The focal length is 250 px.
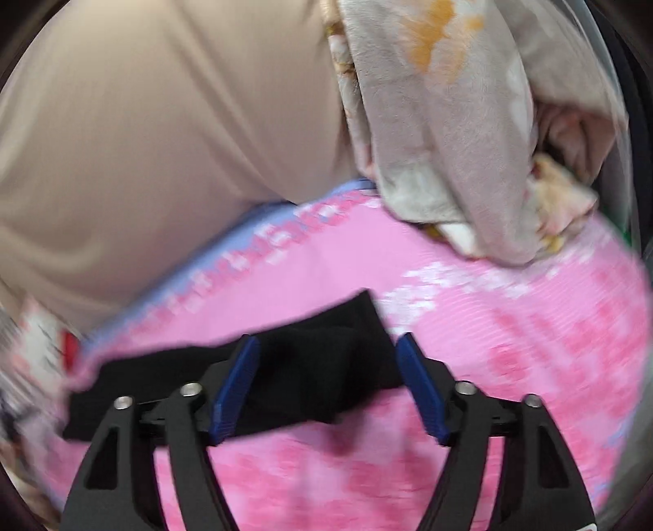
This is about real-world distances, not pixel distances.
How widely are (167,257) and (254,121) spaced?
1.271ft

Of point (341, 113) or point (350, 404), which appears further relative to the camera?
point (341, 113)

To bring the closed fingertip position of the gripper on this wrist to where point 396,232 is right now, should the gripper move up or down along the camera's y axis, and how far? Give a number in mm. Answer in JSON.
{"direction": "up", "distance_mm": 103}

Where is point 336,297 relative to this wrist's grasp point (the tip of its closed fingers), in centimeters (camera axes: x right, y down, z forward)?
(1.0, -1.2, 18.5)

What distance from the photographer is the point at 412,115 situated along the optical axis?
0.933ft

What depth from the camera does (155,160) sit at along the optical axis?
388 mm

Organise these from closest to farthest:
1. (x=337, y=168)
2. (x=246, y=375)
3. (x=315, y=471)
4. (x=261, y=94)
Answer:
(x=246, y=375) → (x=315, y=471) → (x=261, y=94) → (x=337, y=168)

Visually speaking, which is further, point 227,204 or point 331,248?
point 227,204

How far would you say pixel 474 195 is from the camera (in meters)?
0.268

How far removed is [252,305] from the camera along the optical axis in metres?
0.370

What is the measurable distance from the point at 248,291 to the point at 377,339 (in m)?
0.248

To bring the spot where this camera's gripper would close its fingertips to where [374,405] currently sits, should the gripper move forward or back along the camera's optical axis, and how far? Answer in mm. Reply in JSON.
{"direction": "forward", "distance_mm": 71}

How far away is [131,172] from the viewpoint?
374 millimetres

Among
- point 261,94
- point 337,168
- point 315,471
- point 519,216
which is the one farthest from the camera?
point 337,168

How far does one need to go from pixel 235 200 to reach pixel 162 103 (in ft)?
0.929

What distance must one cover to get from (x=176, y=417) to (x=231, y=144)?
1.658ft

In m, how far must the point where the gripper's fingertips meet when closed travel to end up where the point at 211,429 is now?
0.078

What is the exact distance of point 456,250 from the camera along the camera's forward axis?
0.310 meters

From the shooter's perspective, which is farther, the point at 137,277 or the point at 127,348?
the point at 137,277

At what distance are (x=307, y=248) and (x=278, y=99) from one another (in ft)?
0.979

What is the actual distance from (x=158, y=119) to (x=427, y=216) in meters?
0.526

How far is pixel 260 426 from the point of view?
0.687ft

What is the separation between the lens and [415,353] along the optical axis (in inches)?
3.77

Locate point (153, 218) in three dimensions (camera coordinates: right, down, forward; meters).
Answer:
(-0.385, -0.130, 0.456)

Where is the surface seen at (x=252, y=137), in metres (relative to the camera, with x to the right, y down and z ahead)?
(-0.147, -0.276, 0.431)

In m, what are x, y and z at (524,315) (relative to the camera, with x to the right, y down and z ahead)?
(0.207, 0.041, 0.205)

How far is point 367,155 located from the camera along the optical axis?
1.316 feet
